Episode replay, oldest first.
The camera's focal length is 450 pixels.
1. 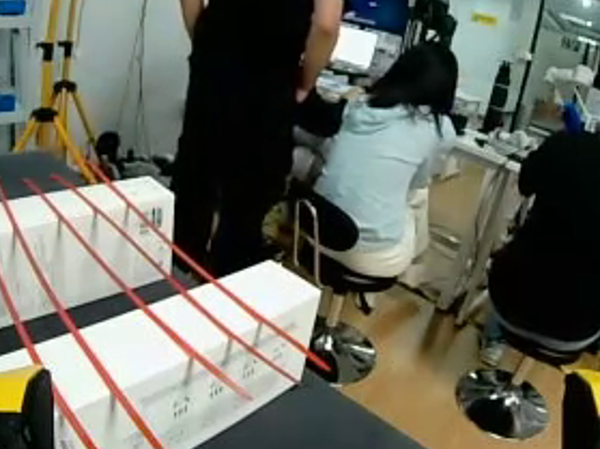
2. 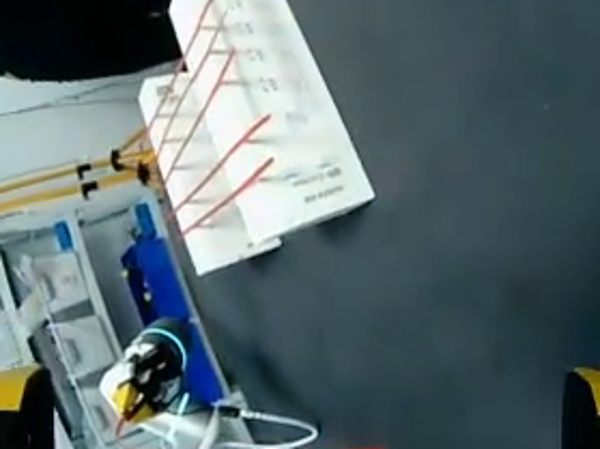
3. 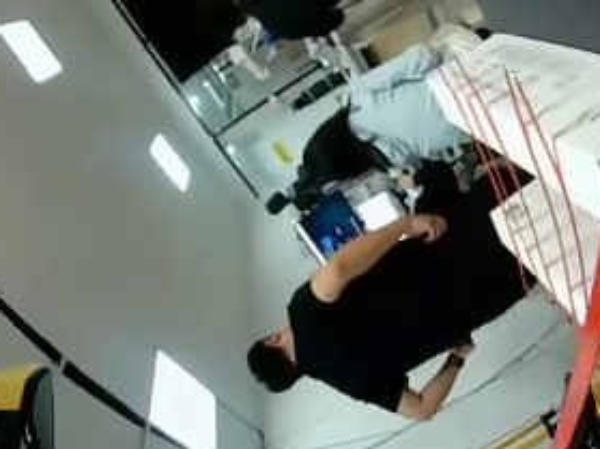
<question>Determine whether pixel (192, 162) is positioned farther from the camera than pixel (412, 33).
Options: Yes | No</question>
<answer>Yes</answer>
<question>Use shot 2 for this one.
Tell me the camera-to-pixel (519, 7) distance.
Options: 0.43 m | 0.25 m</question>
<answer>0.25 m</answer>
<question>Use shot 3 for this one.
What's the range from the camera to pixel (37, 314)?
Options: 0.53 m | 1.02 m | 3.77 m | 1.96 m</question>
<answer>1.96 m</answer>
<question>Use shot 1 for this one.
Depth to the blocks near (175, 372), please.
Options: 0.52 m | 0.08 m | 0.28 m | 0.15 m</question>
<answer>0.28 m</answer>
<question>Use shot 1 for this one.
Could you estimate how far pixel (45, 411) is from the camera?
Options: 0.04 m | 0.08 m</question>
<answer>0.08 m</answer>
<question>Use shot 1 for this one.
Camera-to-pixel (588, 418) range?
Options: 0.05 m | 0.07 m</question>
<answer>0.07 m</answer>
